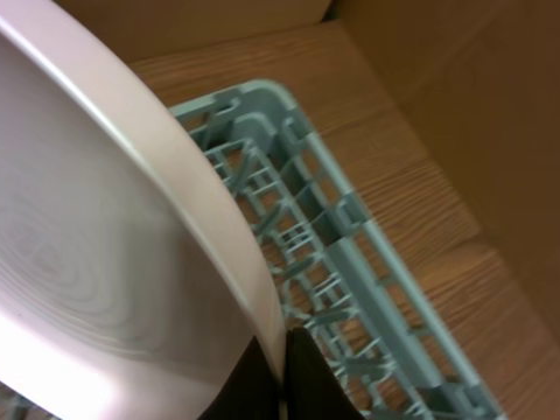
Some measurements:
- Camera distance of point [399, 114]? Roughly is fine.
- 0.54 metres
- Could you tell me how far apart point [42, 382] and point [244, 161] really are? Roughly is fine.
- 0.27 metres
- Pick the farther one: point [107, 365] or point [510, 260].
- Point [510, 260]
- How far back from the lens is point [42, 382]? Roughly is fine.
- 0.16 metres
